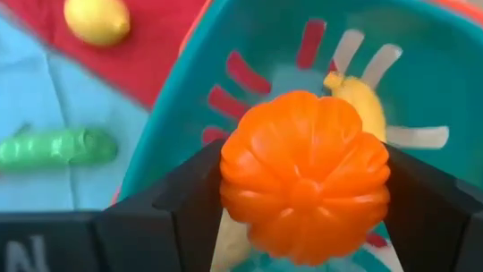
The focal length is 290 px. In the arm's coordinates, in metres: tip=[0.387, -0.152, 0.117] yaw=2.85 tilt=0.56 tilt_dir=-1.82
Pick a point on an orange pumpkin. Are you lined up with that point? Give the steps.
Orange pumpkin: at (303, 177)
Going straight down, the gripper lands at: (294, 160)
Gap right in the image ≈ 0.001 m
Gap up in the image ≈ -0.006 m
Image right, in the arm's axes = (cos(yaw), sin(yaw)) = (cos(2.85), sin(2.85)) = (-0.958, 0.287)
Image up, in the arm's axes = (-sin(yaw), cos(yaw)) = (-0.287, -0.958)
Move = gap right × image right + gap up × image up = 0.001 × (-0.958, 0.287) + (-0.006) × (-0.287, -0.958) = (0.001, 0.006) m
Goal = tip + move = (0.387, -0.152) + (0.001, 0.006) = (0.388, -0.146) m
Length of the move = √(0.001² + 0.006²) = 0.006 m
Lined up (within 0.02 m)? 0.006 < 0.02, so yes
